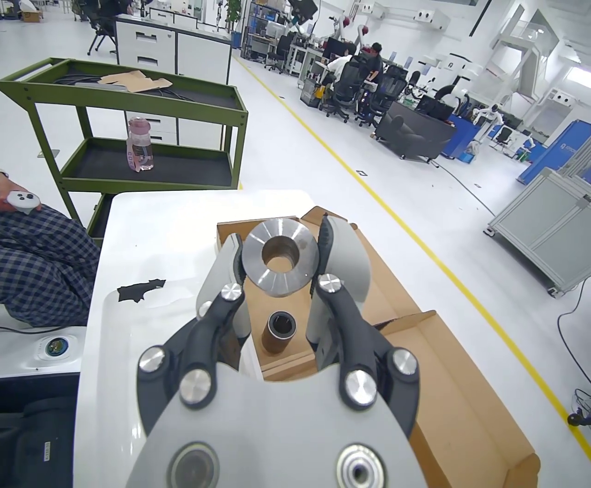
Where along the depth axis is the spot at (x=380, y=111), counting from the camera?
~388 cm
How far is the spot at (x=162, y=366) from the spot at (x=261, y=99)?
~407 cm
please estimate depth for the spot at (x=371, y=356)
~7 cm
